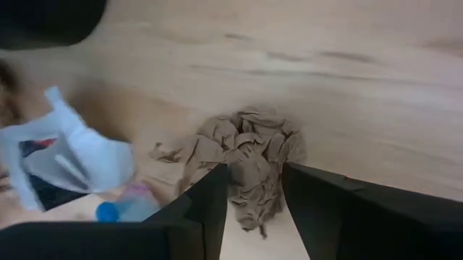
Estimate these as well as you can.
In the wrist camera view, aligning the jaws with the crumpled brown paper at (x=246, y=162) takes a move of 0.4 centimeters left and 0.1 centimeters up.
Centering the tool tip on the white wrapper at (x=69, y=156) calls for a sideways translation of 11.2 centimeters left.
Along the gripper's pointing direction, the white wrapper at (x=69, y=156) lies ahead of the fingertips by 3.2 centimeters.
